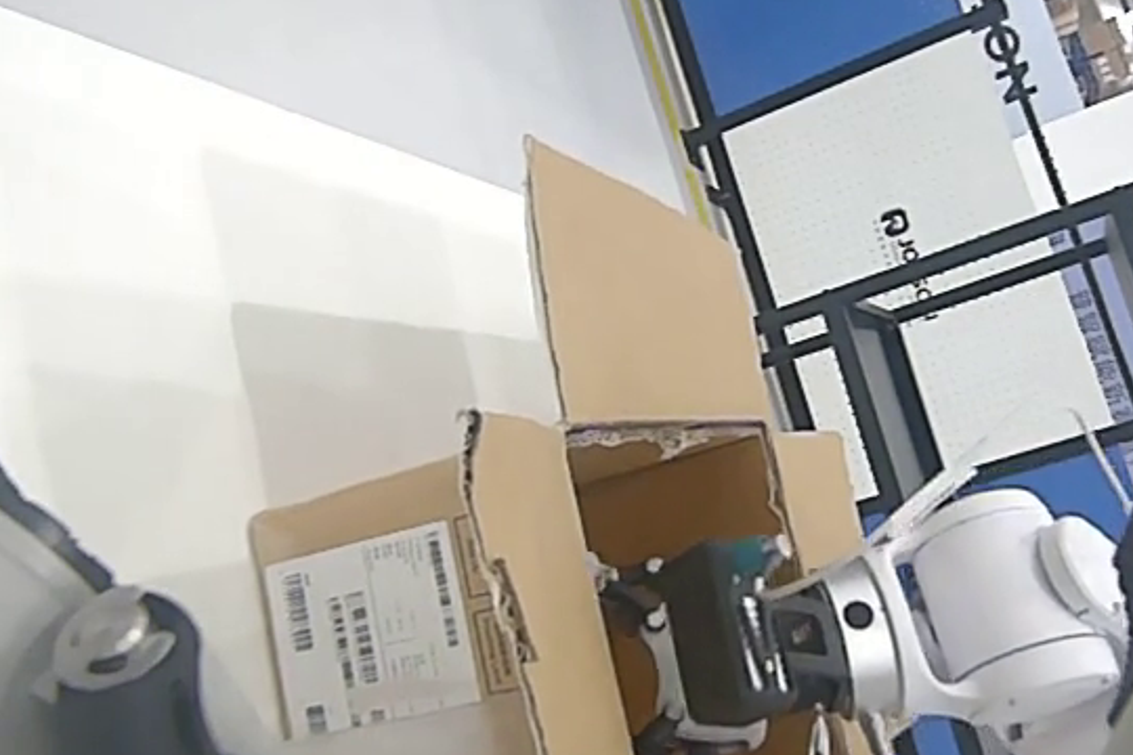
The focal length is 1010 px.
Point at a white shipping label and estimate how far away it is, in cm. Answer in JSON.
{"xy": [376, 630], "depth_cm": 41.0}
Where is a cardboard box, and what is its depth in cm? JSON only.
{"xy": [460, 682], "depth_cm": 38.9}
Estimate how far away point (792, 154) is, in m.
3.52
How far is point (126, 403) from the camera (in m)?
0.41
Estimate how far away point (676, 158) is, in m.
3.43
